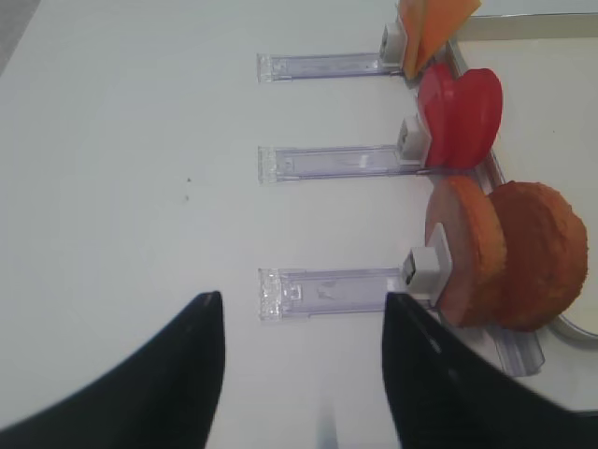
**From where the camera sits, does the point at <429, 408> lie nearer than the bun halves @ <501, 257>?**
Yes.

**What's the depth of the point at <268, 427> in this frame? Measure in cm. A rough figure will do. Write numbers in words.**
Twenty-nine centimetres.

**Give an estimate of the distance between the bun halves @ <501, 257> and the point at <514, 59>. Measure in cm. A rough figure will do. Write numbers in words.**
Thirty-three centimetres.

